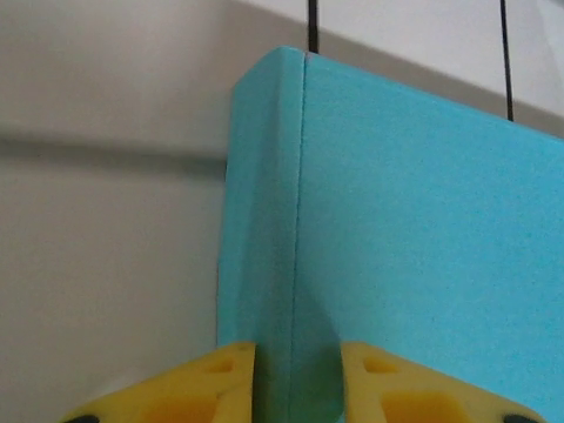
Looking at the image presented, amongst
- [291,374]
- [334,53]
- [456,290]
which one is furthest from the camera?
[334,53]

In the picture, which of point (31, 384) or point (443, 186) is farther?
point (443, 186)

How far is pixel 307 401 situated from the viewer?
90 mm

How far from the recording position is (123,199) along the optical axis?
0.102m

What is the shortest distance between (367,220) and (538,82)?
0.486 ft

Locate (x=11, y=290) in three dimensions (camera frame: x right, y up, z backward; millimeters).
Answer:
(-52, -15, -90)

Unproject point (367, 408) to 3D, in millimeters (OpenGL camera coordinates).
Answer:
(12, -28, -66)

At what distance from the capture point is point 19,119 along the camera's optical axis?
0.303 ft

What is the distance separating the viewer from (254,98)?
0.348ft

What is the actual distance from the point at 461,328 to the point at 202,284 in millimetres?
65

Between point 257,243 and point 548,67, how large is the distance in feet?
0.598

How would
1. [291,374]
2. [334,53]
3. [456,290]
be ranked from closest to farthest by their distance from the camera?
[291,374] → [456,290] → [334,53]

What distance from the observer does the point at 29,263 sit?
9.2 cm

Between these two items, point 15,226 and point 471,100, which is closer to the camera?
point 15,226

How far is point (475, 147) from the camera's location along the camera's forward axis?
0.407 ft

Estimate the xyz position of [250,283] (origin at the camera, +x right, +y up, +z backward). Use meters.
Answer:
(-0.006, -0.015, -0.097)

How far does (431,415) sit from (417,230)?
0.159 ft

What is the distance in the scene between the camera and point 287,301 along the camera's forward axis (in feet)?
0.297

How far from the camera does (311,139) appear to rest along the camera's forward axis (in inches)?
3.83

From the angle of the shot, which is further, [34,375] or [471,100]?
[471,100]

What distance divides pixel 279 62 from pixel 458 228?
6.2 cm

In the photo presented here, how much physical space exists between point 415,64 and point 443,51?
0.018 metres

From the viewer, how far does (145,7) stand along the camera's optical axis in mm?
108
